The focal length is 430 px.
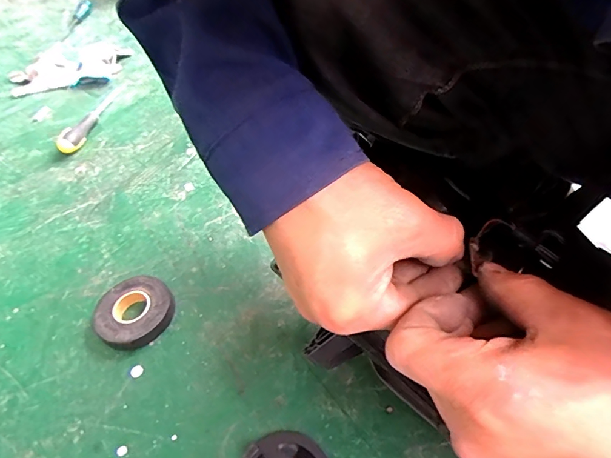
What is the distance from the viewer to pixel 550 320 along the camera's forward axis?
17.1 cm

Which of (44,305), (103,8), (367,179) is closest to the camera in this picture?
(367,179)

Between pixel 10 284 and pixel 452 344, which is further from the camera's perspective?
pixel 10 284

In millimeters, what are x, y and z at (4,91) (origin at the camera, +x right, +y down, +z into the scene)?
(-584, -267, 831)

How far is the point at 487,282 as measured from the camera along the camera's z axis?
209 mm

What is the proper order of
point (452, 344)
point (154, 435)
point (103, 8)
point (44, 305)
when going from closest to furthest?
point (452, 344) < point (154, 435) < point (44, 305) < point (103, 8)

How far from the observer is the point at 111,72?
0.853 metres

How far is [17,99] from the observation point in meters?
0.815

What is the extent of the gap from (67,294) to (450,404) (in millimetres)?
508

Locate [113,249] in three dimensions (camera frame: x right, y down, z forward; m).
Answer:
(-0.258, 0.028, 0.574)

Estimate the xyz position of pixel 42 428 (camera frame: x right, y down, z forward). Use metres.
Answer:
(-0.262, 0.198, 0.426)

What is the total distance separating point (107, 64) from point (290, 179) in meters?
0.831

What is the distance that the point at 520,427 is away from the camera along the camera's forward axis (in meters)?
0.146

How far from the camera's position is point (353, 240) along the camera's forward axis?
18.6cm

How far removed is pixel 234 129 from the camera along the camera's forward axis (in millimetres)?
182

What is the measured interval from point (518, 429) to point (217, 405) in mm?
349

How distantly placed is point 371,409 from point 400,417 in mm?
28

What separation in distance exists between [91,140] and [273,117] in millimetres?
655

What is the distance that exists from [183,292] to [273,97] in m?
0.390

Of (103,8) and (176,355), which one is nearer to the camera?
(176,355)

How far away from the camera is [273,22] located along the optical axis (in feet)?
0.657

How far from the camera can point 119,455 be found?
40.5cm

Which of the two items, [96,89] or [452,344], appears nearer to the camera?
[452,344]
